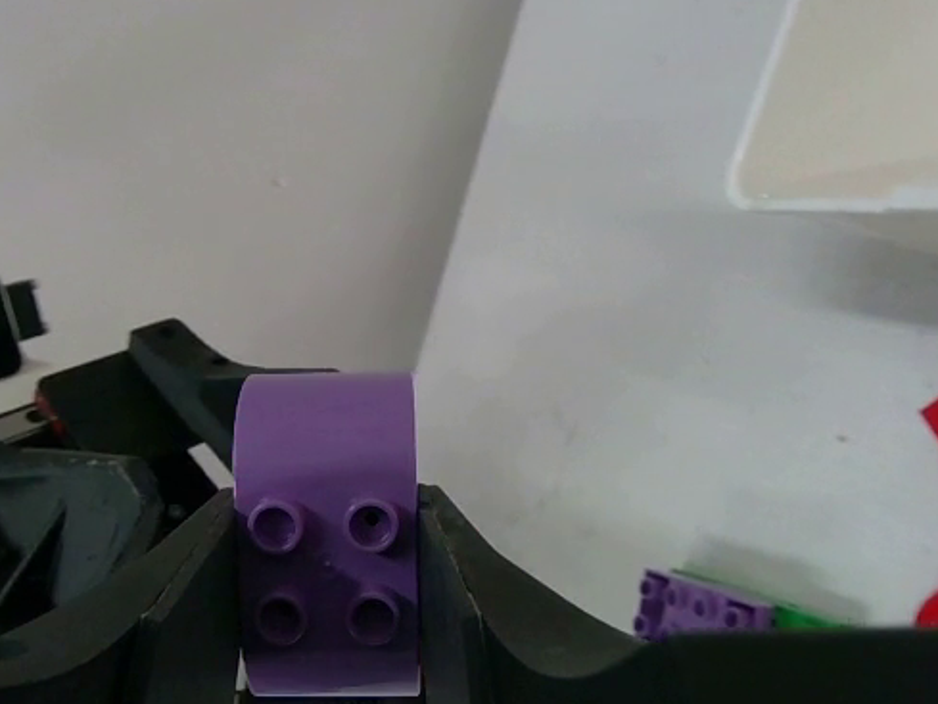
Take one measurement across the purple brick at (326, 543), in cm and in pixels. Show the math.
True span ≈ 5.6 cm
Edges: (324, 374), (328, 694)
Span in the image = √((328 − 324)² + (694 − 374)²) = 320 px
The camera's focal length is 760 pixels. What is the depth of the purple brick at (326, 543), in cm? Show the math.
Distance = focal length × true span ÷ span in the image = 760 × 5.6 ÷ 320 = 13.3 cm
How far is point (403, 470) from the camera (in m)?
0.129
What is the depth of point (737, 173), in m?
0.258
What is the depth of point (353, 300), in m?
0.779
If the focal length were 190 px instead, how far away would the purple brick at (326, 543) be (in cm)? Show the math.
Distance = focal length × true span ÷ span in the image = 190 × 5.6 ÷ 320 = 3.3 cm
